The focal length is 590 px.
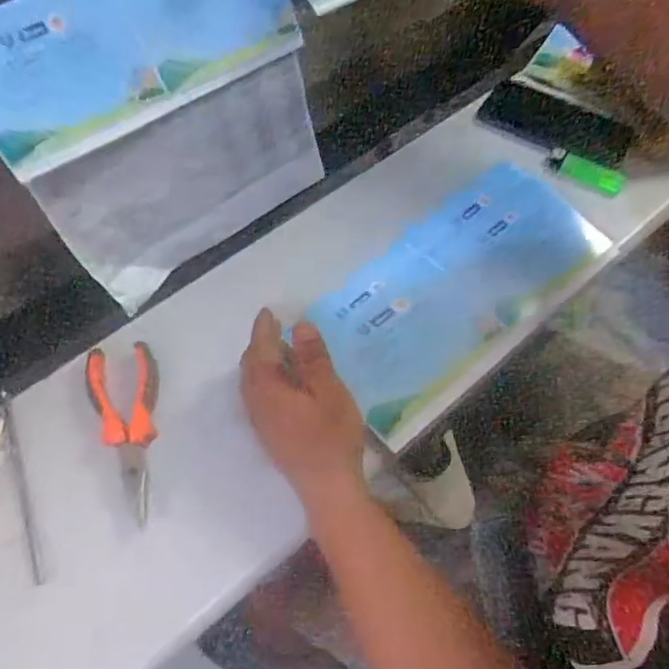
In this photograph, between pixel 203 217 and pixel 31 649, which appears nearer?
pixel 31 649

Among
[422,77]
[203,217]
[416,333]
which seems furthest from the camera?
[422,77]

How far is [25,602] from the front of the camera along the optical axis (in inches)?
16.26

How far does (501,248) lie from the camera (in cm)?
55.7

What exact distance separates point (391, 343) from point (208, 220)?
26.4cm

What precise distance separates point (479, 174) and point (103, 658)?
1.781 feet

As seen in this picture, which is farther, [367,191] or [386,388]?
[367,191]

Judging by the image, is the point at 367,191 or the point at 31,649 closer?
the point at 31,649

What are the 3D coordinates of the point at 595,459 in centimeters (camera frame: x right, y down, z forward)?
(21.8, 10.4, 49.3)

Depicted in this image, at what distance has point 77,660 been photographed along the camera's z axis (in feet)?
1.298

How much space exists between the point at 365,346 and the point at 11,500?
30.2 centimetres

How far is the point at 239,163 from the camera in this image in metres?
0.635

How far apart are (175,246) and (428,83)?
38.2 centimetres

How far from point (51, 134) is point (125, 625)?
37.9 centimetres

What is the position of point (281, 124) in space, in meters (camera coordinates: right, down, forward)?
(-0.057, -0.228, 0.642)

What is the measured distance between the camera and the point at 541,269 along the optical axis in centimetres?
55.5

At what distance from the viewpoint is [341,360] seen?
49.8 centimetres

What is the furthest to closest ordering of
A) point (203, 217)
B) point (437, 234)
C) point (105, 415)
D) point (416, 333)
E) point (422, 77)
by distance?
point (422, 77) → point (203, 217) → point (437, 234) → point (416, 333) → point (105, 415)

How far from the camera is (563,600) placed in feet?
1.278

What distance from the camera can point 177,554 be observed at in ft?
1.431

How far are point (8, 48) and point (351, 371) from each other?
370mm

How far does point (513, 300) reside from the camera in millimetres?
537

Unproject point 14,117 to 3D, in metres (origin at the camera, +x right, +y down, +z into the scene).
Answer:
(-0.250, -0.170, 0.460)
